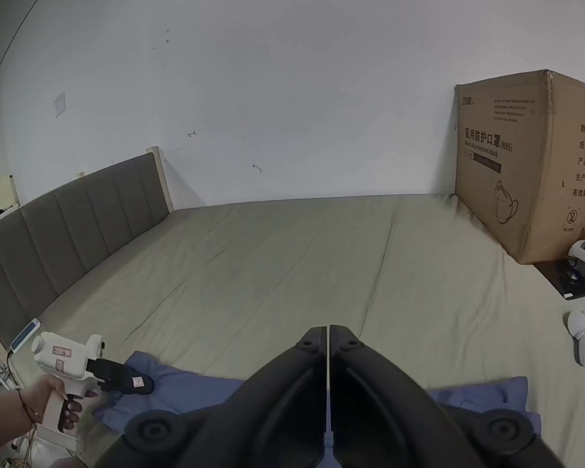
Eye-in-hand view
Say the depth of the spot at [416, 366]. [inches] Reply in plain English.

The spot at [416, 366] lies at roughly 13 inches from the camera.

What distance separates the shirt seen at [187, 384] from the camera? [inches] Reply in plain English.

In camera coordinates, the shirt seen at [187, 384] has a depth of 14 inches.

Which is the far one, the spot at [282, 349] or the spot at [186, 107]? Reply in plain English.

Between the spot at [282, 349] and the spot at [186, 107], the one lying at greater depth is the spot at [186, 107].

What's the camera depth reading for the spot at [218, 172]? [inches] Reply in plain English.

Looking through the camera, the spot at [218, 172] is about 48 inches away.

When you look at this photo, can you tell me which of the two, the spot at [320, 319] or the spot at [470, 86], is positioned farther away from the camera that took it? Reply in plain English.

Between the spot at [320, 319] and the spot at [470, 86], the one lying at greater depth is the spot at [470, 86].

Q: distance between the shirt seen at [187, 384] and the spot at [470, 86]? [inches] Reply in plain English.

The distance from the shirt seen at [187, 384] to the spot at [470, 86] is 47 inches.

